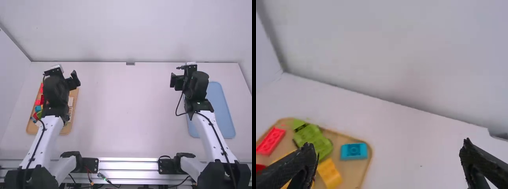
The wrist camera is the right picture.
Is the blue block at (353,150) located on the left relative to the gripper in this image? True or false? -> true
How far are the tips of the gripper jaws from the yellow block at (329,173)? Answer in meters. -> About 0.277 meters.
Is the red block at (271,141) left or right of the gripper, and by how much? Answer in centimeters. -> It comes to 27.1 centimeters to the left.
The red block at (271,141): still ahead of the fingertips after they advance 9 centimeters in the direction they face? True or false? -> true
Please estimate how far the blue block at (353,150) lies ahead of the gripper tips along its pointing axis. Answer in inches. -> Estimated 7.6 inches.
